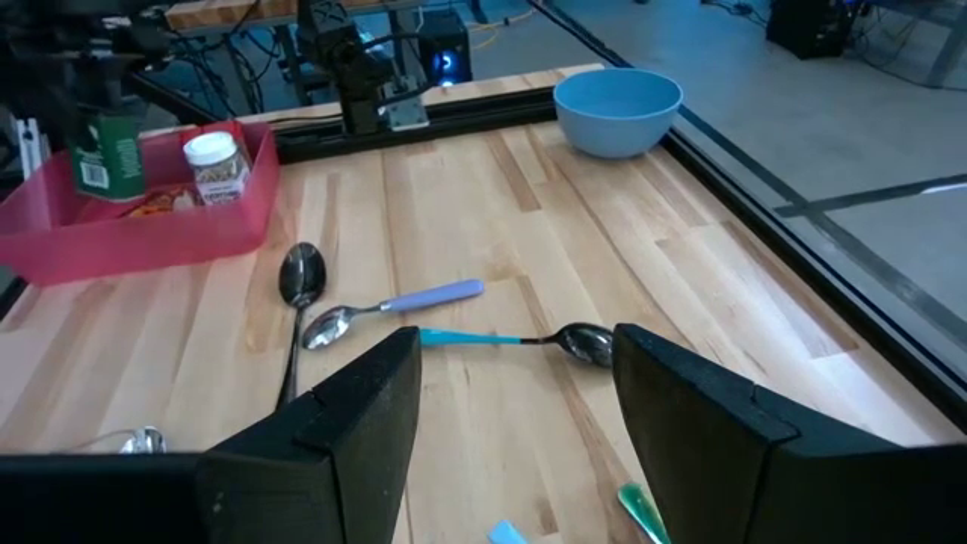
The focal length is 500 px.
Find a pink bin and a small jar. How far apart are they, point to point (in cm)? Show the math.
Pink bin: pixel (58, 250), depth: about 47.0 cm
Small jar: pixel (216, 157), depth: about 46.8 cm
Difference across the image: about 17.8 cm
Depth difference = 47.0 - 46.8 = 0.2 cm
Straight-line distance = sqrt(difference across the image^2 + depth difference^2) = sqrt(17.8^2 + 0.2^2) = 17.8 cm
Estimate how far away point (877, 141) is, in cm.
223.7
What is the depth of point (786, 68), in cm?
293.2
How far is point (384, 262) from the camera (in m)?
0.487
